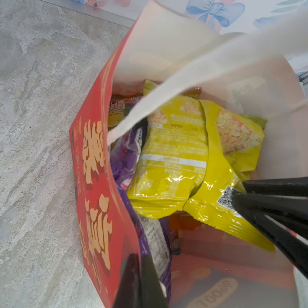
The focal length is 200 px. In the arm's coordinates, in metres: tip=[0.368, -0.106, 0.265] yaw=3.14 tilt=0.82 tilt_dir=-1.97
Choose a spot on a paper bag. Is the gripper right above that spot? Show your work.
Paper bag: at (96, 184)
Spot straight below the gripper: (123, 254)
Error right in the picture ≈ -0.015 m
Error up in the picture ≈ 0.040 m
Picture right, in the arm's axes = (cos(yaw), sin(yaw)) = (cos(3.14), sin(3.14)) = (-1.000, 0.002)
Picture up, in the arm's axes = (-sin(yaw), cos(yaw)) = (-0.002, -1.000)
Move = error right × picture right + error up × picture up = -0.015 × (-1.000, 0.002) + 0.040 × (-0.002, -1.000) = (0.015, -0.040) m
New position = tip + move = (0.368, -0.106) + (0.015, -0.040) = (0.383, -0.146) m
Distance to move = √(0.015² + (-0.040)²) = 0.043 m
Lined up (within 0.02 m)? 0.043 ≥ 0.02, so no
